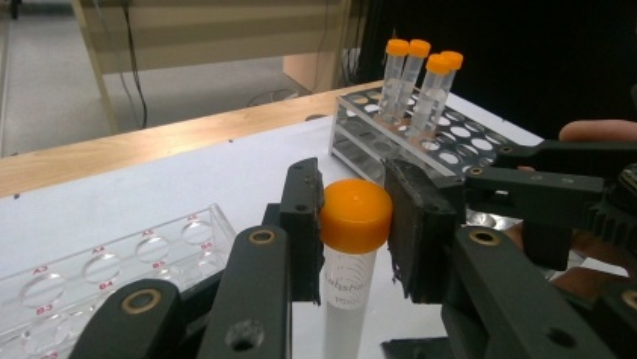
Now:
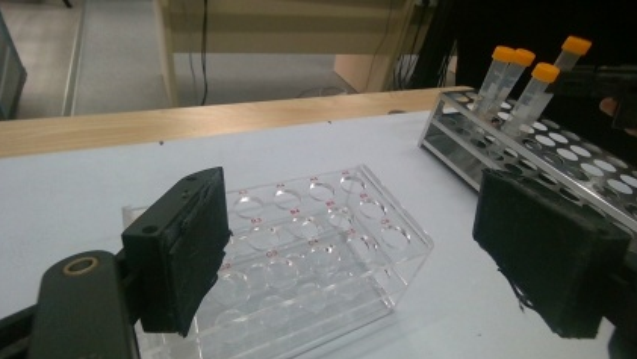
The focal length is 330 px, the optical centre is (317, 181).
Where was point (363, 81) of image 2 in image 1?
[313, 79]
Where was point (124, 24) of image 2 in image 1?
[55, 49]
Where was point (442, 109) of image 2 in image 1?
[346, 113]
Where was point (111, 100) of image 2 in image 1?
[44, 132]
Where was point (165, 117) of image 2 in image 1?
[39, 160]
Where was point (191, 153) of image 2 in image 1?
[53, 204]
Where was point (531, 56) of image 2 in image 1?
[427, 47]
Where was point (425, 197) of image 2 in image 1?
hidden
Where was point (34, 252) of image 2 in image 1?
out of view
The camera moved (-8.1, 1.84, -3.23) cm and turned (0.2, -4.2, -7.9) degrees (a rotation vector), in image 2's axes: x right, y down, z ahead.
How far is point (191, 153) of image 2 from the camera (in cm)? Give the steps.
Same point in image 1: (53, 204)
Lens distortion: small
Corrected for the turn = (53, 204) rotated by (-0.2, 4.2, 7.9) degrees = (90, 171)
Disparity in x = 90 − 191 = -101 px
Pixels from centre = 90 − 317 = -227 px
Depth = (focal length × move right − pixels from centre × move ahead) / disparity = (330 × (-8.1) − (-227) × (-3.23)) / (-101) = (-2673 − 733.21) / (-101) = -3406.21 / (-101) = 33.7 cm
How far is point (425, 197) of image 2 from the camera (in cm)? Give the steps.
Same point in image 1: hidden, so can't triangulate
Depth ≈ 33.9 cm
